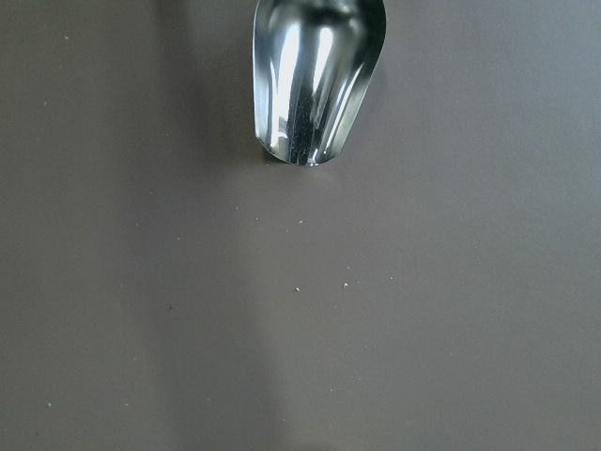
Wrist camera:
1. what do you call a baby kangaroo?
a joey
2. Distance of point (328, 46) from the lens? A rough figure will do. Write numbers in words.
Three hundred twenty-seven millimetres
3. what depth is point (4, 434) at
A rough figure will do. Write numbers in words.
Three hundred sixty-two millimetres
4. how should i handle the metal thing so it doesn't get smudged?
wipe it with a soft cloth
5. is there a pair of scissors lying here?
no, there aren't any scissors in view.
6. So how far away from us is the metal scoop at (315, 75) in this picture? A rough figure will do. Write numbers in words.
Three hundred thirty millimetres
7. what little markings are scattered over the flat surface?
tiny pale specks
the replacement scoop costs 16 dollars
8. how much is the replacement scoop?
16 dollars
